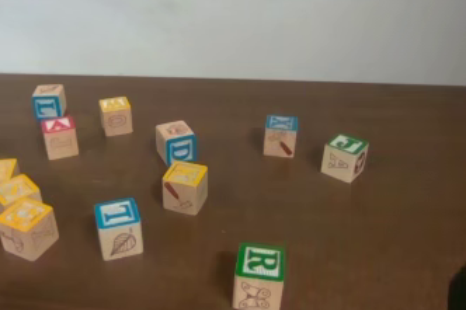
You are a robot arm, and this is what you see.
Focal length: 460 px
To pick up the cube seen at (117, 215), how wide is it across?
A. 0.048 m
B. 0.029 m
-> B. 0.029 m
Along its longest axis, how long is the cube seen at (117, 215)?
A. 0.024 m
B. 0.014 m
C. 0.042 m
-> C. 0.042 m
